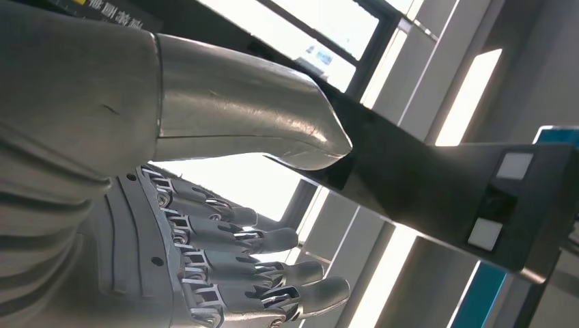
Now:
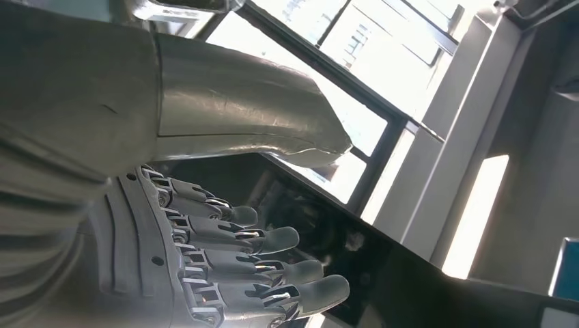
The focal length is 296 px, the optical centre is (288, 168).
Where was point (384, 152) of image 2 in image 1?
[374, 54]
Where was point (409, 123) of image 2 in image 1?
[402, 21]
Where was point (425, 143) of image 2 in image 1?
[417, 44]
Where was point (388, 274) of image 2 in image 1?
[370, 142]
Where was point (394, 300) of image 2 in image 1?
[375, 165]
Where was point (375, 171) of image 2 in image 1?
[364, 76]
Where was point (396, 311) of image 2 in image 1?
[376, 175]
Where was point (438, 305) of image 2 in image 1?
[415, 168]
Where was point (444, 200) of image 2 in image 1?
[432, 103]
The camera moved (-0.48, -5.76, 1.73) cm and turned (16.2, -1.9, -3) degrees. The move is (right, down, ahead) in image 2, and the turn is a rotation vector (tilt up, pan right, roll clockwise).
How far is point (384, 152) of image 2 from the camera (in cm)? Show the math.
Match in image 1: (374, 54)
Lens distortion: small
Corrected for the turn = (374, 54) rotated by (-16.2, 1.9, 3) degrees = (383, 147)
Disparity in y = 147 − 152 = -5 px, too small to triangulate
Depth ≈ 310.4 cm
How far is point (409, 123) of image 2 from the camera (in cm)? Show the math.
Match in image 1: (402, 21)
Lens distortion: small
Corrected for the turn = (402, 21) rotated by (-16.2, 1.9, 3) degrees = (408, 119)
Disparity in y = 119 − 123 = -4 px, too small to triangulate
Depth ≈ 315.2 cm
